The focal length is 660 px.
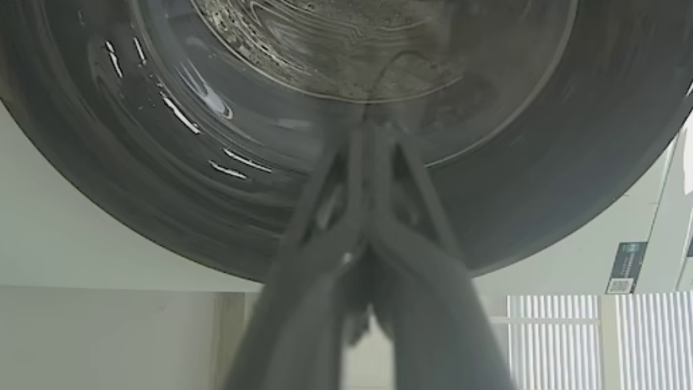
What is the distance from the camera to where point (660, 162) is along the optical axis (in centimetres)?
50.5

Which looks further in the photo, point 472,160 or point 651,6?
point 472,160

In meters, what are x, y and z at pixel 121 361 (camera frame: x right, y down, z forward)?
(-0.390, 0.286, 1.231)

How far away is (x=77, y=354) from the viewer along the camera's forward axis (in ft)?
3.576

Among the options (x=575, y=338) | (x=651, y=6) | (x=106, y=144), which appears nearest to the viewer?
(x=651, y=6)

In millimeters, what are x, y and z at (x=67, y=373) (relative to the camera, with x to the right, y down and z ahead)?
(-416, 263, 1062)

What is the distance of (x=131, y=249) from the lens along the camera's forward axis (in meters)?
0.617

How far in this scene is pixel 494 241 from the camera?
51.2cm

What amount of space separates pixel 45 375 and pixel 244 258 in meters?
0.613

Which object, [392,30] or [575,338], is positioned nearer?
[392,30]

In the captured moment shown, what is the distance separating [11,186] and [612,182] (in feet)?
1.599

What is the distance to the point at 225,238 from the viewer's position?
53.4 cm

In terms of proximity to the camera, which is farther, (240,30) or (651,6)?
(240,30)

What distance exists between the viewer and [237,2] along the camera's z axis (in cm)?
49.3

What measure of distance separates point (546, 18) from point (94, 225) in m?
0.420

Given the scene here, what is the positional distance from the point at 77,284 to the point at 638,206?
51.6 centimetres

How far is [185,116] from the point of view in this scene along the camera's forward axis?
0.497 metres

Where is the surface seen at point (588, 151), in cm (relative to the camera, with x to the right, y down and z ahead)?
(17.2, -3.0, 45.9)

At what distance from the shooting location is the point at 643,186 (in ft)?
1.704

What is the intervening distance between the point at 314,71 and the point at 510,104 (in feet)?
0.525

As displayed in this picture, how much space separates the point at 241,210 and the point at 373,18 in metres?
0.180

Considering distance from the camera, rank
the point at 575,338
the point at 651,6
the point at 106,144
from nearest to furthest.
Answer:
the point at 651,6 < the point at 106,144 < the point at 575,338

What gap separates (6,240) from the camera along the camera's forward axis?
0.629m
